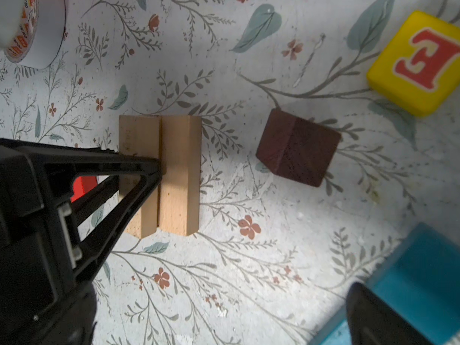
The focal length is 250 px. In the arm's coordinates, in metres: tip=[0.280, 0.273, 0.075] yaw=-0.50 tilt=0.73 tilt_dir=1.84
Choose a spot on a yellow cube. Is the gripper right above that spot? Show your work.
Yellow cube: at (430, 55)
Going straight down, the gripper lands at: (276, 246)
Offset right in the picture ≈ 0.071 m
Offset up in the picture ≈ 0.085 m
Picture right, in the arm's axes = (cos(yaw), sin(yaw)) = (cos(-0.50), sin(-0.50)) = (0.878, -0.479)
Picture up, in the arm's axes = (-sin(yaw), cos(yaw)) = (0.479, 0.878)
Move = offset right × picture right + offset up × picture up = 0.071 × (0.878, -0.479) + 0.085 × (0.479, 0.878) = (0.103, 0.041) m
Goal = tip + move = (0.280, 0.273) + (0.103, 0.041) = (0.383, 0.314) m
Length of the move = √(0.103² + 0.041²) = 0.111 m
Lined up (within 0.02 m)? 0.111 ≥ 0.02, so no
